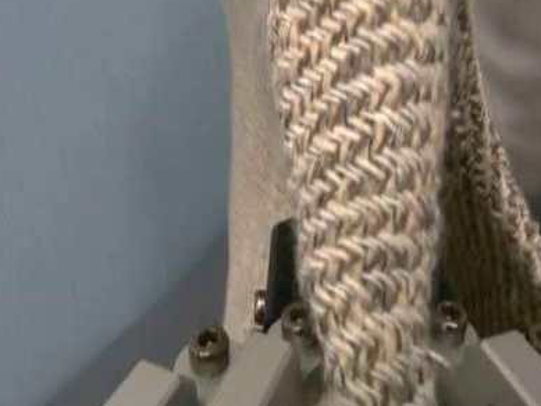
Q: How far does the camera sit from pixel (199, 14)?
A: Pixel (199, 14) sits about 56.8 cm away.
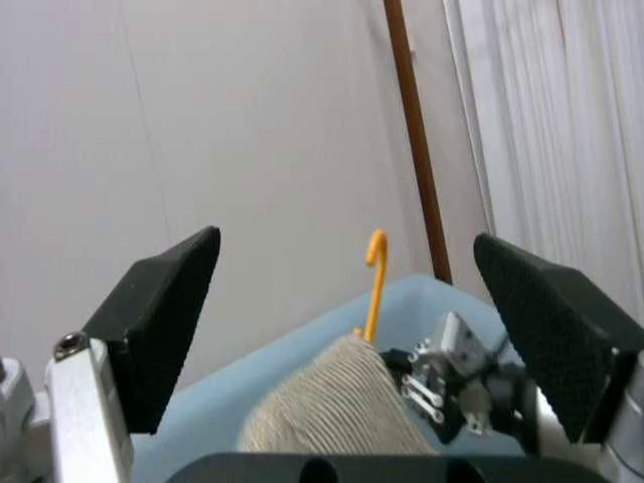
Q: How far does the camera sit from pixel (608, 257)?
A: Pixel (608, 257) sits about 89.0 cm away.
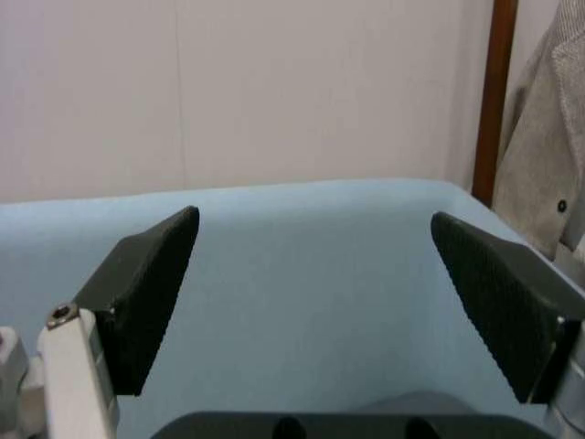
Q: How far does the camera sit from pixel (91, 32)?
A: Pixel (91, 32) sits about 51.6 cm away.
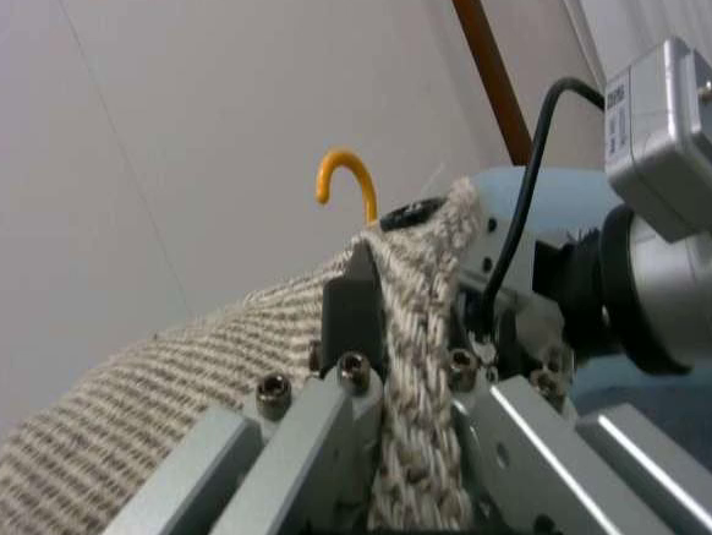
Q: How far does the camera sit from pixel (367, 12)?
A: Pixel (367, 12) sits about 84.9 cm away.
